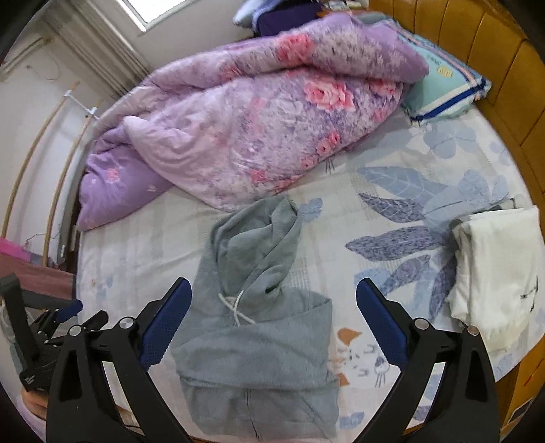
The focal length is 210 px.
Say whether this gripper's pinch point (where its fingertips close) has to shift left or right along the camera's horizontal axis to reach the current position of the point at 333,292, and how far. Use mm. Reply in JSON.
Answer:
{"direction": "right", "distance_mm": 135}

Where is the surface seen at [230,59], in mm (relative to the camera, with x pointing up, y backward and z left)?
(546, -541, 143)

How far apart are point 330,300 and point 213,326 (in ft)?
0.998

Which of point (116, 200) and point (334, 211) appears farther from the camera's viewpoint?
point (116, 200)

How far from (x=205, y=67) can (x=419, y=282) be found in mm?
991

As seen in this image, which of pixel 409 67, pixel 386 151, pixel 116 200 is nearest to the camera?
pixel 409 67

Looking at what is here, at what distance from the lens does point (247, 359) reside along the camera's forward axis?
42.4 cm

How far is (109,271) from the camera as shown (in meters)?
0.677

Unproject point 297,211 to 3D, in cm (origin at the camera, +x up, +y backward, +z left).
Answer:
(2.6, -51.0, -6.1)

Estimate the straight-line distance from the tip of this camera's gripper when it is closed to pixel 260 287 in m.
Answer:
0.341

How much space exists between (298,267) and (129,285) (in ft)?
2.035

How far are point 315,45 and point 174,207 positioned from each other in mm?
644

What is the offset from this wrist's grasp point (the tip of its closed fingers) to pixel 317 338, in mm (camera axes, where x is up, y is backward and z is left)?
(-219, -272, -98)

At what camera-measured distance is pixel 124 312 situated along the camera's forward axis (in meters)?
0.590

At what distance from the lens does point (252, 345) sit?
17.18 inches

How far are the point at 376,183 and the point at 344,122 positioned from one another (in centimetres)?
17.4

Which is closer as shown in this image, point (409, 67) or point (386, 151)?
point (409, 67)

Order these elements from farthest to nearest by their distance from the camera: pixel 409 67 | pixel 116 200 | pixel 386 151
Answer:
pixel 116 200 > pixel 386 151 > pixel 409 67

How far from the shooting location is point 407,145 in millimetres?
482

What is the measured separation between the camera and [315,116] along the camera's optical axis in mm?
442

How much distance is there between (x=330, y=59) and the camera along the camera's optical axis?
374 mm

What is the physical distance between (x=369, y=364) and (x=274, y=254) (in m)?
0.353

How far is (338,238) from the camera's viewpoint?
18.70 inches

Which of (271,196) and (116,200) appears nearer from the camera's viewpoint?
(271,196)

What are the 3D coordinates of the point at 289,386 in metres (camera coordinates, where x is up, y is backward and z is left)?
(-0.382, -0.374, -0.039)

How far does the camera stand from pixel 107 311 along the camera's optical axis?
24.42 inches

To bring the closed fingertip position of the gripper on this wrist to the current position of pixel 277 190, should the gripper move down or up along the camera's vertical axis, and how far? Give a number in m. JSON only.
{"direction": "up", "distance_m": 0.118}
